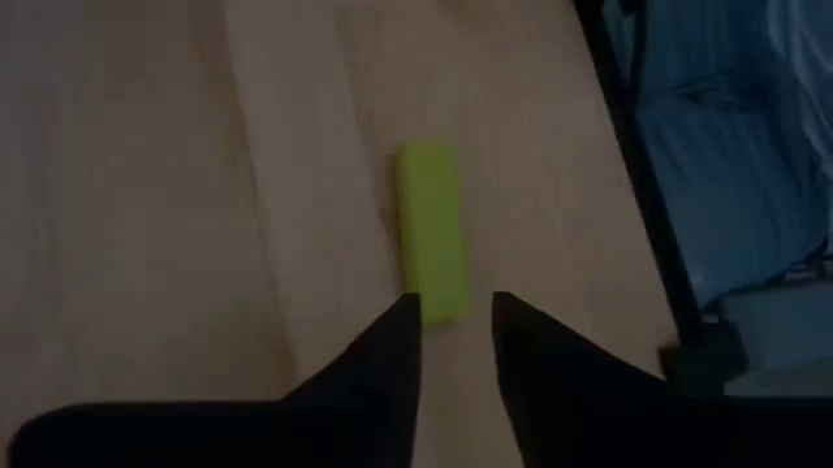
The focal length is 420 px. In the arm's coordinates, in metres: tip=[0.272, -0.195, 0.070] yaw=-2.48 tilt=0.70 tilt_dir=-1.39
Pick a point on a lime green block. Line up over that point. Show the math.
Lime green block: at (435, 273)
Where the gripper would land: (378, 327)
Error right in the picture ≈ 0.019 m
Error up in the picture ≈ 0.022 m
Picture right, in the arm's axes = (cos(yaw), sin(yaw)) = (cos(-2.48), sin(-2.48)) = (-0.789, -0.614)
Picture up, in the arm's axes = (-sin(yaw), cos(yaw)) = (0.614, -0.789)
Move = error right × picture right + error up × picture up = 0.019 × (-0.789, -0.614) + 0.022 × (0.614, -0.789) = (-0.001, -0.029) m
New position = tip + move = (0.272, -0.195) + (-0.001, -0.029) = (0.271, -0.224) m
Length of the move = √((-0.001)² + (-0.029)²) = 0.029 m
Already lined up (within 0.02 m)? 0.029 ≥ 0.02, so no
